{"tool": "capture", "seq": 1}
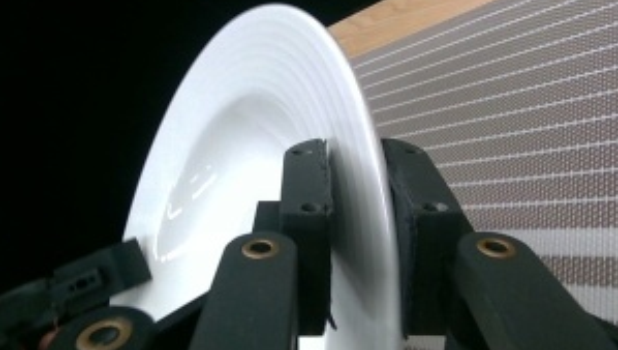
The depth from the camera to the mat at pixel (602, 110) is 19.0 centimeters.
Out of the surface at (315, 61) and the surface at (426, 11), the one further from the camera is the surface at (426, 11).
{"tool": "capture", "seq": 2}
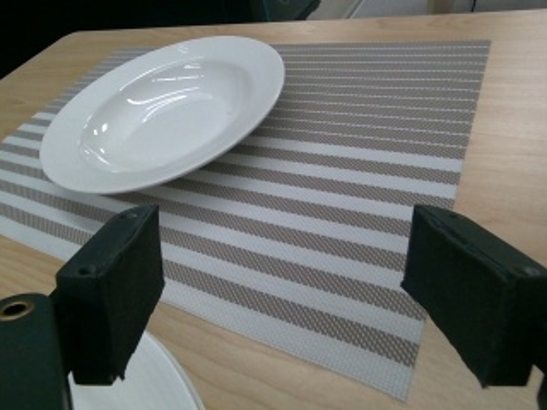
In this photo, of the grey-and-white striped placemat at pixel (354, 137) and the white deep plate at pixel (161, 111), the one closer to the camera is the grey-and-white striped placemat.
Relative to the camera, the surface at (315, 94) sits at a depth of 32.0 centimeters.
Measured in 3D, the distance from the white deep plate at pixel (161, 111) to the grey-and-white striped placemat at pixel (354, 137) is 18.3 centimeters.
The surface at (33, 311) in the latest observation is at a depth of 6.1 centimeters.
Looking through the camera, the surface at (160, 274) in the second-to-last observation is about 21.9 centimeters away.
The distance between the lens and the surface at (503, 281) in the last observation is 6.7 centimeters.
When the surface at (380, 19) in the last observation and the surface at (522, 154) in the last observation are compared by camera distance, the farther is the surface at (380, 19) in the last observation.
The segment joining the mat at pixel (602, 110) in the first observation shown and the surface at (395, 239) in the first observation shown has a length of 15.9 centimeters.
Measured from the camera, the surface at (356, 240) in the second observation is 21.4 centimeters away.
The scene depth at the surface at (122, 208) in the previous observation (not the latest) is 121.2 centimeters.
